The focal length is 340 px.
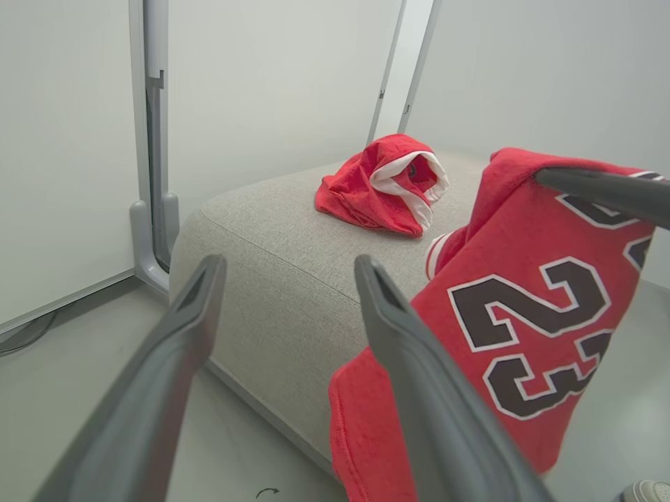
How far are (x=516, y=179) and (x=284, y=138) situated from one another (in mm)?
910

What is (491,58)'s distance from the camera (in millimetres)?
1193

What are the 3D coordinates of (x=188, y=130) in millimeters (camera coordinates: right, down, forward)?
(-325, -269, 722)

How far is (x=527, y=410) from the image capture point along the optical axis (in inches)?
7.96

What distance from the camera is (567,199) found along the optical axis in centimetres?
19.3

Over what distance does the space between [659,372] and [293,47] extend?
1318 mm

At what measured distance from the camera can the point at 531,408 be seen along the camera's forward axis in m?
0.20

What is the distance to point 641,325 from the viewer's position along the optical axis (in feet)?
3.75

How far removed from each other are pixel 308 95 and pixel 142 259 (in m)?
0.68

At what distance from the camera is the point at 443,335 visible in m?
0.22

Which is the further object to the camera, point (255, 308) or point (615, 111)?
point (615, 111)

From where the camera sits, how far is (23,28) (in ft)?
1.33

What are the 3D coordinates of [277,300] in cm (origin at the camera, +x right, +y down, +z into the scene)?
(-7.0, 6.0, 41.3)

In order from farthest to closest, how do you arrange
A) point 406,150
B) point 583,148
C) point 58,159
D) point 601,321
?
point 583,148 → point 58,159 → point 406,150 → point 601,321

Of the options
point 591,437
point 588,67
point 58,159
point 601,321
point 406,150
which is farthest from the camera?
point 588,67

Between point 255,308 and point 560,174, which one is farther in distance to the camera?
point 255,308

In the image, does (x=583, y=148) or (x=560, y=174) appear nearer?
(x=560, y=174)

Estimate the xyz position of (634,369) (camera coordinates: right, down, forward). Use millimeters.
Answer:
(787, 314, 945)

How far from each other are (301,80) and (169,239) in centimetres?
59.2

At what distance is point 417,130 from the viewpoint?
1428 millimetres

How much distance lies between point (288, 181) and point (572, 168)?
48.4 cm

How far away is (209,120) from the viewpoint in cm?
75.5

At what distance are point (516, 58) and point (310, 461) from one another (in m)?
1.33
